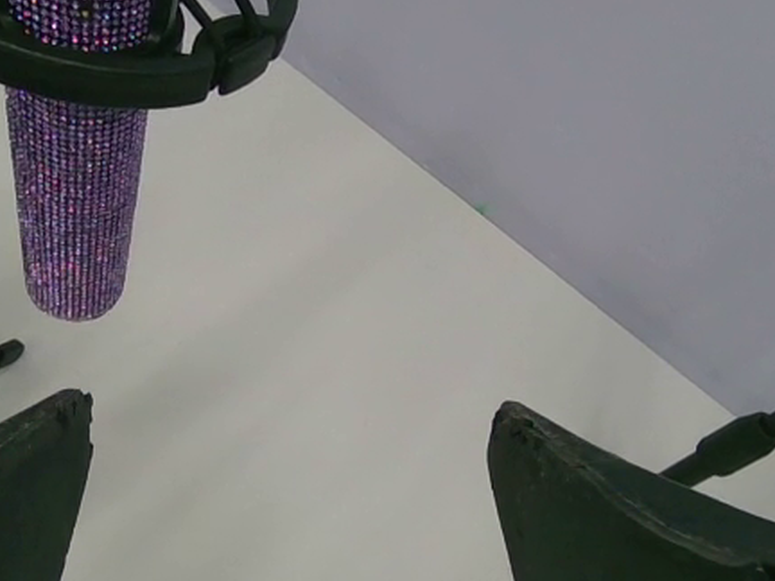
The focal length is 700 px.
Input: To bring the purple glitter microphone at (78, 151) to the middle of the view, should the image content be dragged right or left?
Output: right
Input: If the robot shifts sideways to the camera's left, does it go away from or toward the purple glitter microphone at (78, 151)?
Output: toward
